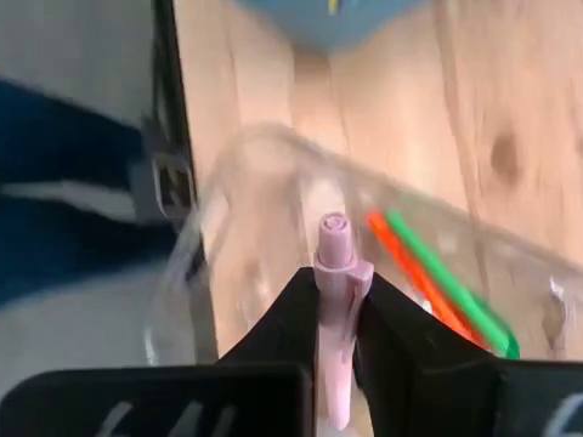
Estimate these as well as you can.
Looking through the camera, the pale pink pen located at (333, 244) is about 9cm away.
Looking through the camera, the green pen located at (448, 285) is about 29cm away.
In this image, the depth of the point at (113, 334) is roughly 130cm.
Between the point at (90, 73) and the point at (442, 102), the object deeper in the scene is the point at (90, 73).
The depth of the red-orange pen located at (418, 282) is 30cm.
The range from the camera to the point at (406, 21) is 30cm.
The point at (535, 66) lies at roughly 28cm from the camera.
